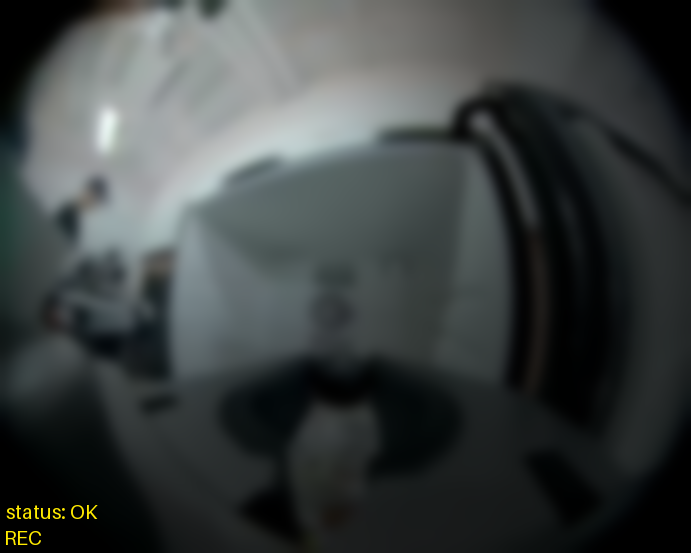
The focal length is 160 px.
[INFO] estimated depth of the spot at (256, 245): 32.4 cm.
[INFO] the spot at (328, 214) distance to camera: 20.8 cm.
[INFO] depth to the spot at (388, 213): 18.9 cm.
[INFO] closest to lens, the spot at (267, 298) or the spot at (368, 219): The spot at (368, 219).
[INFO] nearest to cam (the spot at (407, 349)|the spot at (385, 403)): The spot at (385, 403).
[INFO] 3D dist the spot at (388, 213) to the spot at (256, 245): 27.9 cm.
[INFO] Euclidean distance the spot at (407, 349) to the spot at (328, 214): 26.3 cm.
